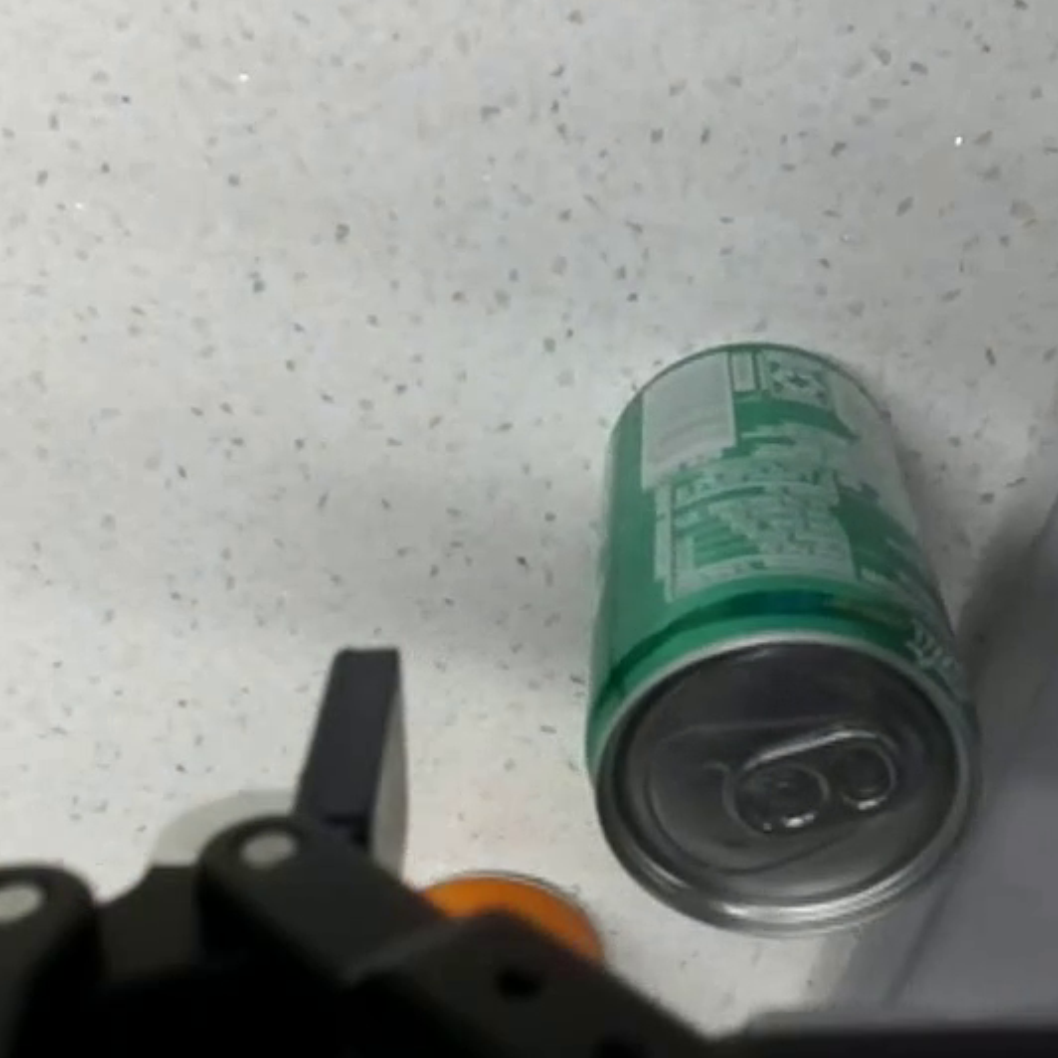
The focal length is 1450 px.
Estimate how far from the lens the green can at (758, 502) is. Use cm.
Approx. 22.1 centimetres

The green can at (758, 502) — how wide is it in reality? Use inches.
Approx. 2.0 inches

